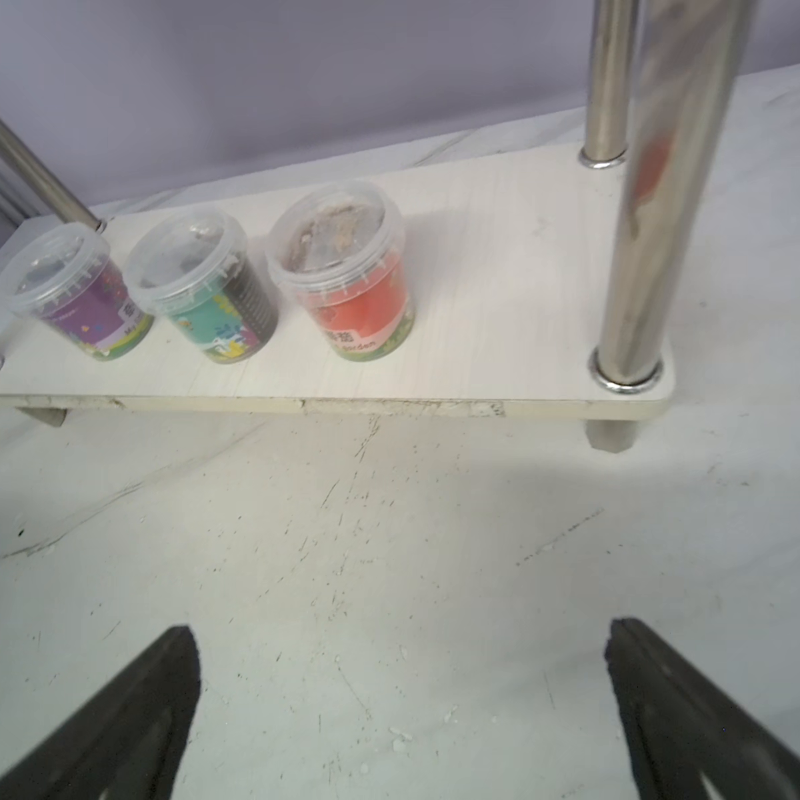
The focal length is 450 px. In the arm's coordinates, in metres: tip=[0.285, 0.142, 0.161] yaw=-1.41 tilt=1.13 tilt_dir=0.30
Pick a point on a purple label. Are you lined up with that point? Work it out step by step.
Purple label: pixel (97, 318)
Going straight down, the gripper lands at: (491, 704)
Offset right in the image ≈ -0.222 m
Offset up in the image ≈ 0.197 m
Image right, in the arm's axes = (cos(yaw), sin(yaw)) = (cos(-1.41), sin(-1.41)) = (0.160, -0.987)
Image up, in the arm's axes = (-sin(yaw), cos(yaw)) = (0.987, 0.160)
Move = offset right * image right + offset up * image up = -0.222 * (0.160, -0.987) + 0.197 * (0.987, 0.160) = (0.159, 0.251) m
Target = tip + move = (0.285, 0.142) + (0.159, 0.251) = (0.444, 0.393) m
Length of the move = sqrt(0.159^2 + 0.251^2) = 0.297 m
Lined up (within 0.02 m)? 0.297 >= 0.02, so no
